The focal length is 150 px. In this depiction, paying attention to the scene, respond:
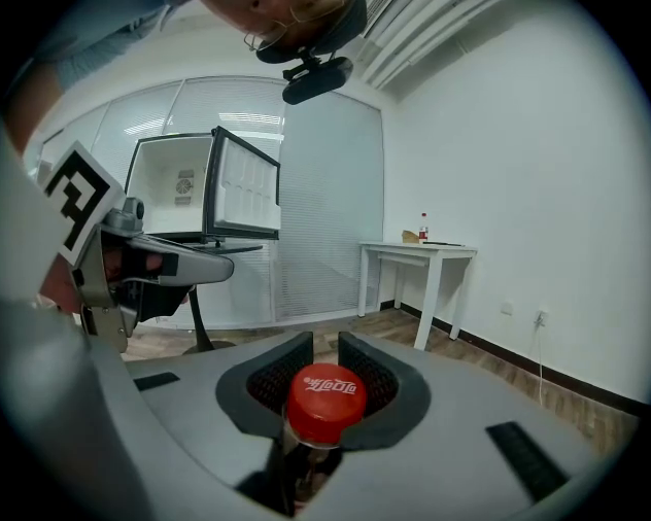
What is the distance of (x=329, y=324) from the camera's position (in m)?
1.32

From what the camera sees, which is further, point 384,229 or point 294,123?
point 384,229

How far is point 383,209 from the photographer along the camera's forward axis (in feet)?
4.89

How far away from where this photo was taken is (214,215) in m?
0.48

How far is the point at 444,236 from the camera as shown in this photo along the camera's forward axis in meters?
1.08

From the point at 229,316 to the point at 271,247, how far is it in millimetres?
675

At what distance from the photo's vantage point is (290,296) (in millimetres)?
1296

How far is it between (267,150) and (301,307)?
1.35m

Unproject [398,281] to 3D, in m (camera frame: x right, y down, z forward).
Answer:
(0.803, 0.237, 1.628)

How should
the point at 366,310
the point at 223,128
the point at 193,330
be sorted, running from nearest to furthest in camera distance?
the point at 223,128
the point at 193,330
the point at 366,310

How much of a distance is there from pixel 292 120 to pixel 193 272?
1.56m

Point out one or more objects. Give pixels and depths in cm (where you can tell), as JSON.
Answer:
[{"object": "white table", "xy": [421, 255], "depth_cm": 80.4}, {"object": "fridge", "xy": [176, 187]}, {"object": "small bottle", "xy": [424, 230], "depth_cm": 98.7}]

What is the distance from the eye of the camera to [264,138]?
1024 millimetres

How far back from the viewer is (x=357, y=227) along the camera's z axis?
1415mm

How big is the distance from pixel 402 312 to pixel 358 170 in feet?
5.02

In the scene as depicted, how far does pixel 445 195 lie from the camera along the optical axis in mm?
1030

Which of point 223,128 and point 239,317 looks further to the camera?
point 239,317

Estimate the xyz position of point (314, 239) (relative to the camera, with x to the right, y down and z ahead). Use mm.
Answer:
(-91, -178, 1296)
